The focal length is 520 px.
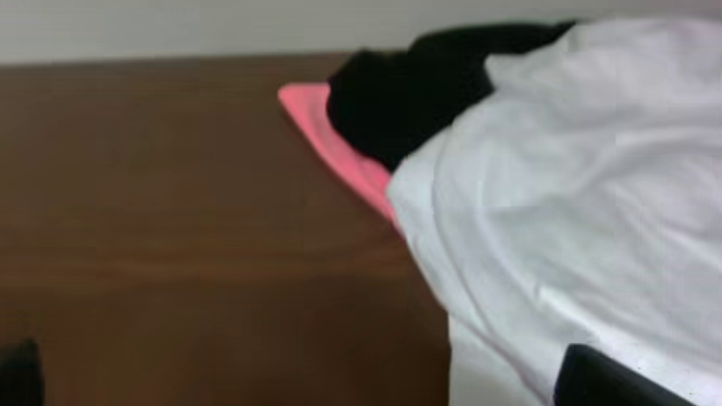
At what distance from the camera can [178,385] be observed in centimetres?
25.9

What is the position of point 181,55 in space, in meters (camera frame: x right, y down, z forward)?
(-0.197, -0.162, 0.551)

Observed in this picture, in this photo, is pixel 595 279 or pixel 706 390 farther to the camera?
pixel 595 279

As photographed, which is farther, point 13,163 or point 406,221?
point 13,163

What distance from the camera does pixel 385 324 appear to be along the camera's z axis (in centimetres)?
29.8

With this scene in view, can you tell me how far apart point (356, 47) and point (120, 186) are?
30.5cm

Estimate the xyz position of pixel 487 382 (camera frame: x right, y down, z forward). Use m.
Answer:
(0.060, 0.087, 0.263)

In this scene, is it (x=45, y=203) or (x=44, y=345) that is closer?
(x=44, y=345)

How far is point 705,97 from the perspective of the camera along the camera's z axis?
0.456 metres

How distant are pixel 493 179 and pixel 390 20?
27.6 centimetres

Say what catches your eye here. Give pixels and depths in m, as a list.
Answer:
- coral-pink garment [327,131]: 0.422 m
- black garment [432,82]: 0.439 m
- plain white garment [626,227]: 0.345 m

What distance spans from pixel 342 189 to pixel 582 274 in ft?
0.550

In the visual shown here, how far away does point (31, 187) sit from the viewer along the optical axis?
371mm

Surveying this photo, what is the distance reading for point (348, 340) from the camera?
0.287 m

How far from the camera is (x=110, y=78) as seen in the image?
0.512 m

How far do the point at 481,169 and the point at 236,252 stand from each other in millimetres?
170

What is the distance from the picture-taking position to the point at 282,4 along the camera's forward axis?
0.530m

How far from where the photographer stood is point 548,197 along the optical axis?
0.358 metres
